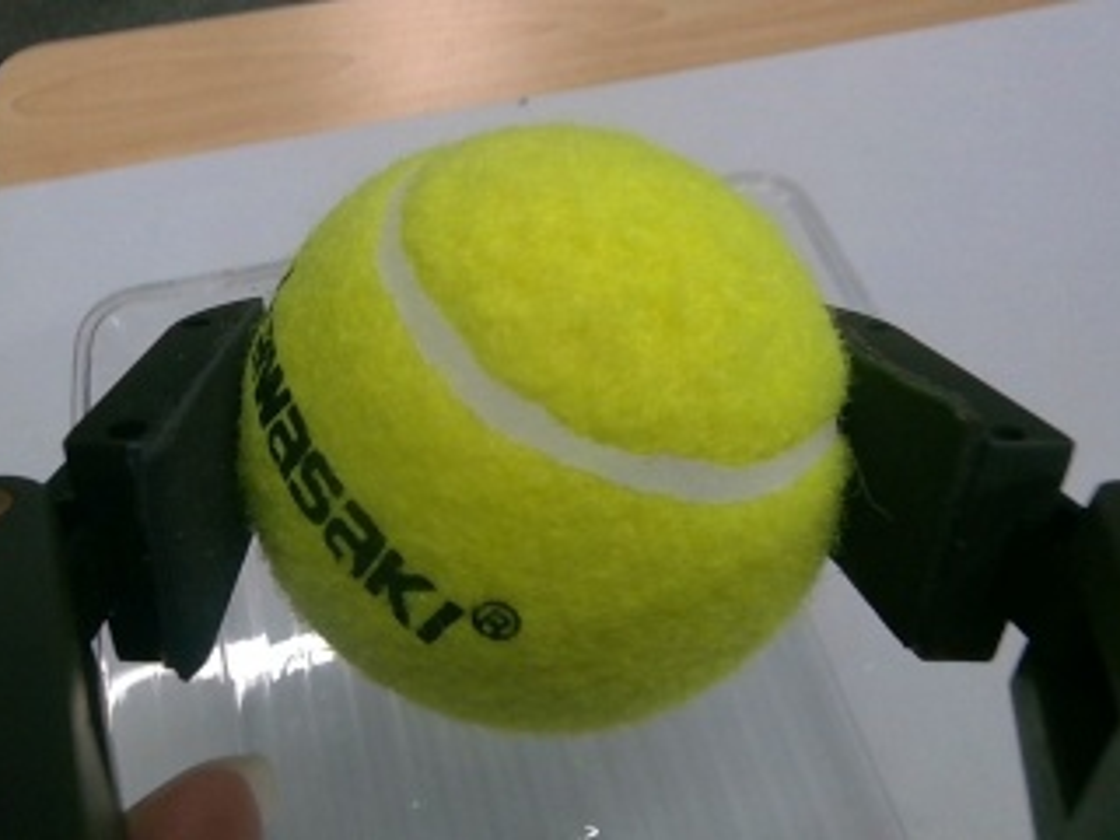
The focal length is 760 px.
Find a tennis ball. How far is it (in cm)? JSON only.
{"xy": [544, 453], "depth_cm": 7.0}
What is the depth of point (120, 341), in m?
0.154
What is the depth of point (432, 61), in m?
0.322
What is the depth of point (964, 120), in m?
0.285
